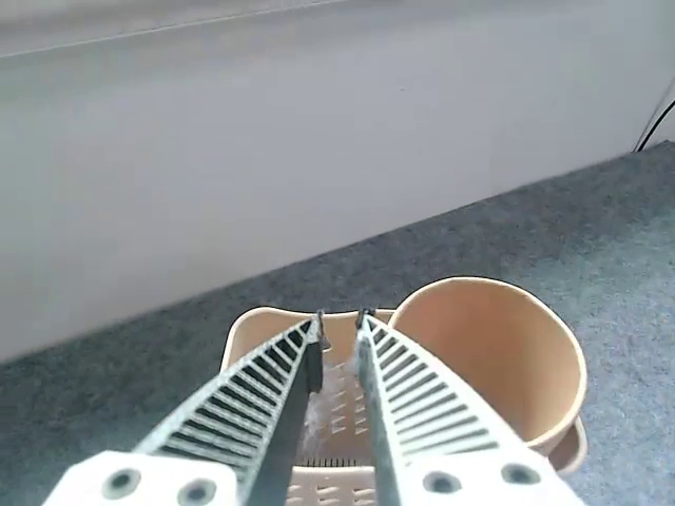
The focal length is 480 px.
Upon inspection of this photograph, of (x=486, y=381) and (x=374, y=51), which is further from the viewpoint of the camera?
(x=374, y=51)

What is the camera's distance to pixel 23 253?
0.35 metres

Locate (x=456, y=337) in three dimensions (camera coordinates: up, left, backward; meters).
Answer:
(-0.041, -0.057, -0.230)

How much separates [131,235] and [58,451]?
166 millimetres

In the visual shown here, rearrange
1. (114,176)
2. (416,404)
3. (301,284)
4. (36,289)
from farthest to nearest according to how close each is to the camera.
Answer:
(301,284)
(36,289)
(114,176)
(416,404)

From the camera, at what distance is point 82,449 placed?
1.140 feet

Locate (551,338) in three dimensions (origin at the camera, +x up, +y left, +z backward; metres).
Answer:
(-0.035, -0.087, -0.195)

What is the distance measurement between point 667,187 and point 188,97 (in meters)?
0.52

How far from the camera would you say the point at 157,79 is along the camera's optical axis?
309mm

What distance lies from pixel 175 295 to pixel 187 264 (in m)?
0.04

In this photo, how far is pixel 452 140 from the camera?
1.489ft

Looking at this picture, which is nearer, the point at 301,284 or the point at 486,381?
the point at 486,381

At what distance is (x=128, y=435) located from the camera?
1.161ft

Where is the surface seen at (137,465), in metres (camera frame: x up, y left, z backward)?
(-0.034, 0.032, -0.076)

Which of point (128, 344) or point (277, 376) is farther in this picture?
point (128, 344)

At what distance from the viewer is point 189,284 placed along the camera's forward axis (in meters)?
0.43

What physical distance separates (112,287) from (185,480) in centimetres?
36.9

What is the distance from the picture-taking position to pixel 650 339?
1.316 feet

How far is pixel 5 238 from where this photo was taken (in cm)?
33.7

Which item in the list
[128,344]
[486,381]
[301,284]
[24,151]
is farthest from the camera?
[301,284]

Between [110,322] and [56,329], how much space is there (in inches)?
1.63

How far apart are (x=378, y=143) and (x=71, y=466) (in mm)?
343

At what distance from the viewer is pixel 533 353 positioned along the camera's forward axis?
0.677 ft
